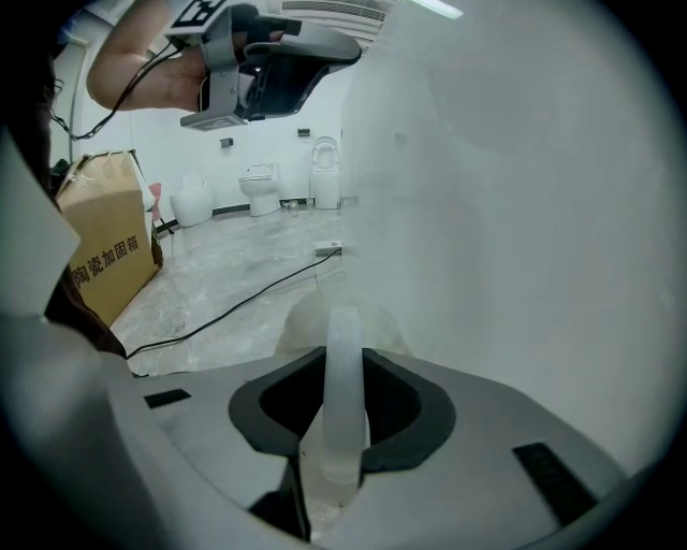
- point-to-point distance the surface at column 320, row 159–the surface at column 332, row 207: 2.7 feet
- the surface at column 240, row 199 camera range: 7.0 feet
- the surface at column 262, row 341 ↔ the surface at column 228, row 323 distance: 0.4 feet
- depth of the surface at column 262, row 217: 5.4 feet
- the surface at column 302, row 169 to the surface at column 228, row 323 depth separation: 6.0 feet
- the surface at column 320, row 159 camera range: 6.8 feet
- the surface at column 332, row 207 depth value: 6.6 feet
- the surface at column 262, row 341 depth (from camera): 1.1 feet
